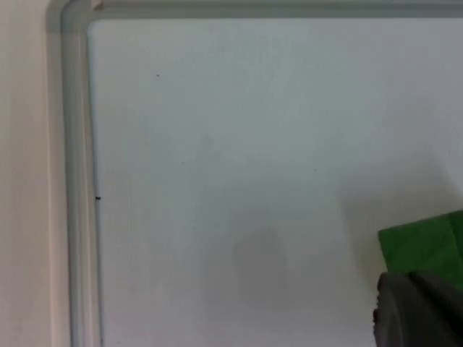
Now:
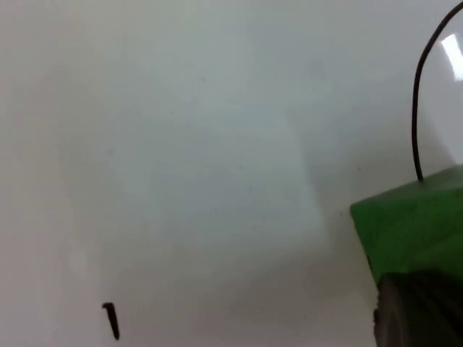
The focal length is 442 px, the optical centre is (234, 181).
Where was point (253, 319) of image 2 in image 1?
out of view
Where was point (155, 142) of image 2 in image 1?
[409, 184]
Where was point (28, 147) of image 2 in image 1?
[337, 180]
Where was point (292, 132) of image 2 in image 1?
out of view
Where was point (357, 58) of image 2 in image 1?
out of view
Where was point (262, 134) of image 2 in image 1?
out of view
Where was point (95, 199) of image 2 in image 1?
[374, 217]
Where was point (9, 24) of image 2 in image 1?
[327, 105]
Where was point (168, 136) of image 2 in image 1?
[418, 181]
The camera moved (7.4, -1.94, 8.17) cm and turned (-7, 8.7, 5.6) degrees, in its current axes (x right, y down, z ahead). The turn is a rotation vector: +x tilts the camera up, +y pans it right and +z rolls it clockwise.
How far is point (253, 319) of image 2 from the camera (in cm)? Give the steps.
Match in image 1: out of view, so can't triangulate
Depth ≈ 14.1 cm
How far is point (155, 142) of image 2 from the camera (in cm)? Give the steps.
Match in image 1: (409, 184)
Lens distortion: small
With the camera's turn undone = (409, 184) rotated by (7, -8.7, -5.6) degrees = (333, 118)
Shift in x = 333 − 155 = 178 px
Pixels from centre = 333 − 234 = 99 px
Depth = (focal length × move right − pixels from centre × move ahead) ÷ shift = (442 × 7.4 − 99 × 8.17) ÷ 178 = (3270.8 − 808.83) ÷ 178 = 2461.97 ÷ 178 = 13.8 cm
